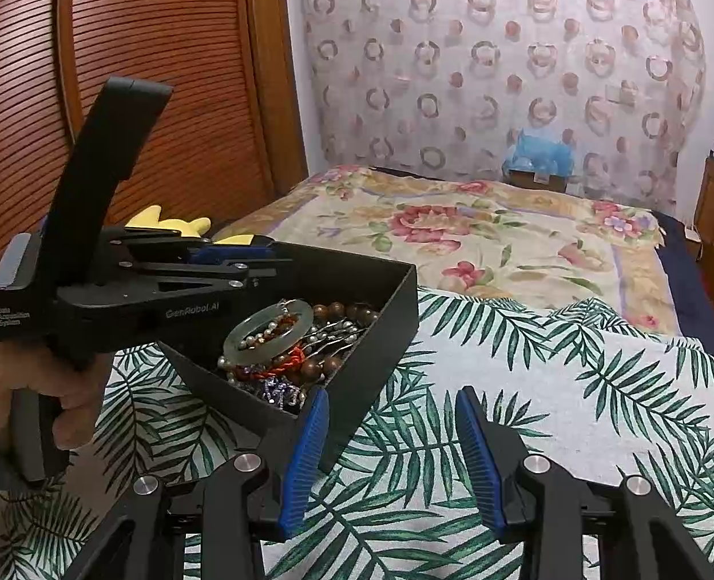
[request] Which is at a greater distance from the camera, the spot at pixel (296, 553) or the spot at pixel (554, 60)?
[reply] spot at pixel (554, 60)
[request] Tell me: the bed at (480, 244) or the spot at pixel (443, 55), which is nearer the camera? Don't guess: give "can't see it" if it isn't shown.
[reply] bed at (480, 244)
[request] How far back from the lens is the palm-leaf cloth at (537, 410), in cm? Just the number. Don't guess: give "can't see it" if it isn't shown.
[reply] 18.3
